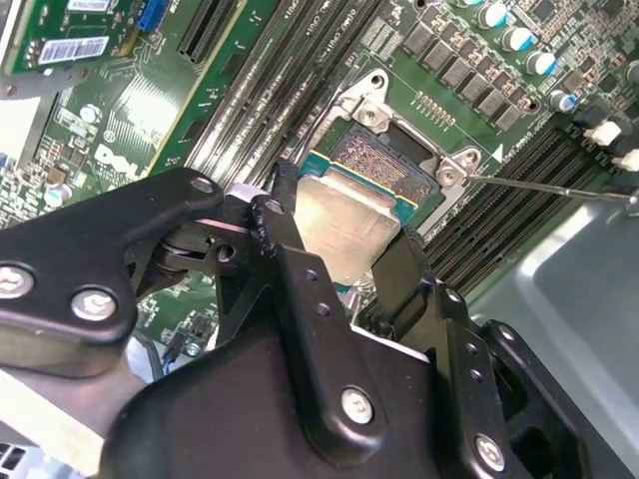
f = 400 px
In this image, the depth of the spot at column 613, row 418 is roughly 137 mm.
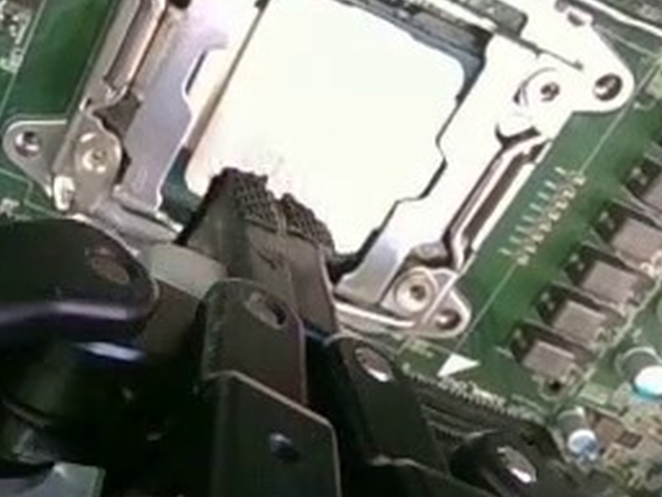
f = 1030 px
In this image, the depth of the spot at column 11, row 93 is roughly 185 mm.
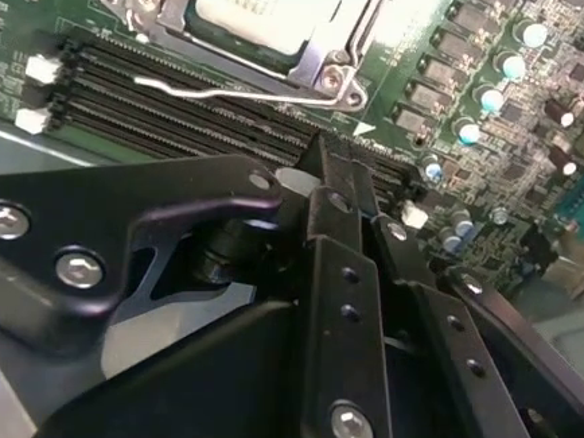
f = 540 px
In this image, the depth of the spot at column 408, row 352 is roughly 92 mm.
